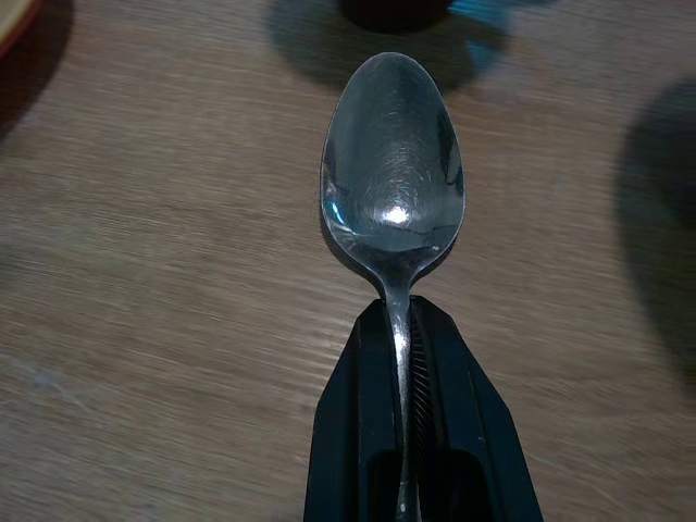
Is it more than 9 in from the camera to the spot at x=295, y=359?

no

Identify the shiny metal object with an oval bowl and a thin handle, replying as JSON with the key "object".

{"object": "spoon"}

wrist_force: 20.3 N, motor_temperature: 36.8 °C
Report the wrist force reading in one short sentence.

The wrist force reading is 20.3 N.

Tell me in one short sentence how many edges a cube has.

A cube has 12 edges.

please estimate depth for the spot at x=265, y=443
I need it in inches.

5.0 in

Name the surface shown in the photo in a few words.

A wood-grain tabletop

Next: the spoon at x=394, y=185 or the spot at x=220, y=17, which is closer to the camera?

the spoon at x=394, y=185

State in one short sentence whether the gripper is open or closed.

The gripper is closed around the handle of a spoon.

